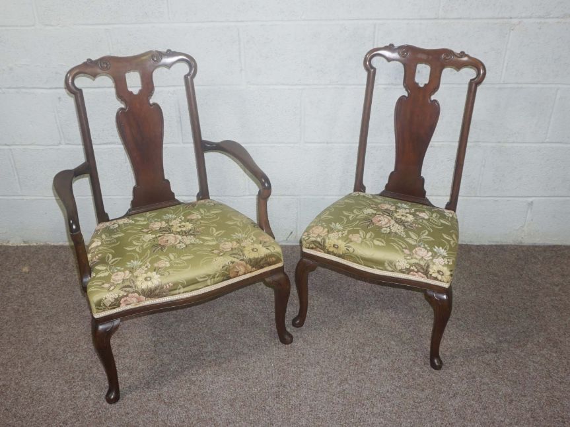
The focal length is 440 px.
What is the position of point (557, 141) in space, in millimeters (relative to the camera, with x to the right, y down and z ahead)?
(1268, -335, 2062)

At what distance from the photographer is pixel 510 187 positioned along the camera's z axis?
2.17 metres

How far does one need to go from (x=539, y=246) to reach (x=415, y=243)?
3.93ft

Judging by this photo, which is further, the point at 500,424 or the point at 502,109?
the point at 502,109

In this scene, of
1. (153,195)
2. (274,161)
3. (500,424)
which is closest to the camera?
(500,424)

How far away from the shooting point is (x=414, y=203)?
1.77 meters

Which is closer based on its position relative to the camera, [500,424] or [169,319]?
[500,424]

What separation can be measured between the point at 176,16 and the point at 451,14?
3.68 feet

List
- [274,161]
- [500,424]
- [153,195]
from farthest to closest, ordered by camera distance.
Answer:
[274,161], [153,195], [500,424]

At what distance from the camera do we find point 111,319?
1.35m

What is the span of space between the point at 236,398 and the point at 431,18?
64.9 inches

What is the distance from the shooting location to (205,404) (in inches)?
58.5

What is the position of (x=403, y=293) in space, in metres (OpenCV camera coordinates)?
(0.53, 0.36, 1.99)

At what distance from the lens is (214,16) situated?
1.83 metres

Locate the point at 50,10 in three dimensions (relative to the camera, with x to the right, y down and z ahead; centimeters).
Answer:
(-96, -83, 182)

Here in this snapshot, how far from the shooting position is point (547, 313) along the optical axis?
6.06ft

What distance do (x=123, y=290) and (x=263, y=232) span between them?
509 millimetres

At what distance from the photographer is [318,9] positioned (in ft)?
5.94

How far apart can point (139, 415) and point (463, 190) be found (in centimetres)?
172

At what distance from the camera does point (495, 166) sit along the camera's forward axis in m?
2.12

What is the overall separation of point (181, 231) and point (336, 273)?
33.4 inches

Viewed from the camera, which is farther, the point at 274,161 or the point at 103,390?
the point at 274,161

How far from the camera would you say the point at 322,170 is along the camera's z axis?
7.02 ft
